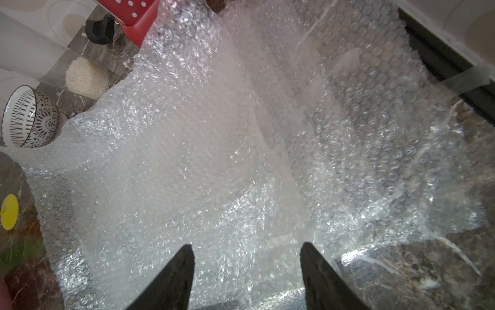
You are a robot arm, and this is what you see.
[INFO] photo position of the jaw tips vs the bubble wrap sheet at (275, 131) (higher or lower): lower
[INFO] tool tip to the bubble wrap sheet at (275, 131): 13.1 cm
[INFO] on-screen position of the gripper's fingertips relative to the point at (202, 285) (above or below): above
